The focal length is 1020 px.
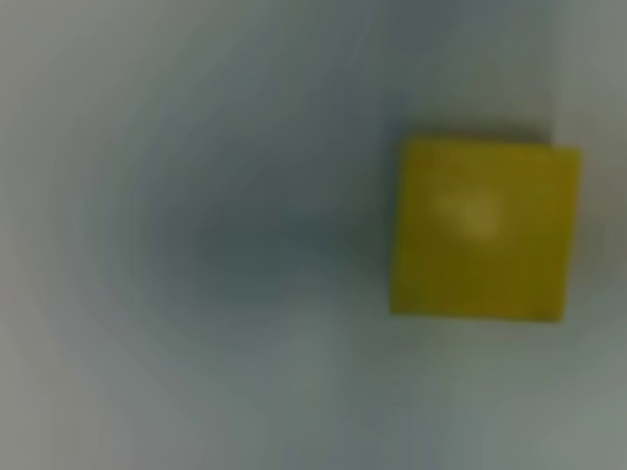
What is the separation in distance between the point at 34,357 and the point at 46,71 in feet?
0.24

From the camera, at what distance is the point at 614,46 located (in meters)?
0.26

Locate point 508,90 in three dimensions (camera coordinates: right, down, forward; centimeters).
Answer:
(5.0, -3.7, 25.9)

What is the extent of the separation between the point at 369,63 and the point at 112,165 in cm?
7.1

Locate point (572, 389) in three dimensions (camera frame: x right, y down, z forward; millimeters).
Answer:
(68, 41, 265)

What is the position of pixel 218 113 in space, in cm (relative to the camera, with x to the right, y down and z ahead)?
(-2.4, -3.1, 26.7)

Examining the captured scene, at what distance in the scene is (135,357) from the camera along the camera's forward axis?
275mm

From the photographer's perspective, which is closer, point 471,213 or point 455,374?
point 471,213

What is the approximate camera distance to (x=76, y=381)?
0.909 ft

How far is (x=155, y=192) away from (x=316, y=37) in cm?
5.7

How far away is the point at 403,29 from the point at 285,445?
0.11 m

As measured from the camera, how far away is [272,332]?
0.27 metres

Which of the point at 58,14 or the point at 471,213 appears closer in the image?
the point at 471,213

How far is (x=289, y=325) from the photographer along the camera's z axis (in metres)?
0.27

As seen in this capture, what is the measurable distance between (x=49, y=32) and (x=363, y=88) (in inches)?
3.15

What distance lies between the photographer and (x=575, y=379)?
10.43 inches

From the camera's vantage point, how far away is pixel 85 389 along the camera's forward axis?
0.909ft

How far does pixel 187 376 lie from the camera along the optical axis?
27.4cm

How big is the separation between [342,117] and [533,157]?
0.06 metres

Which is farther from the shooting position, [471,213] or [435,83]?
[435,83]

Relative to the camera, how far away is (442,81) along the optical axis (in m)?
0.26
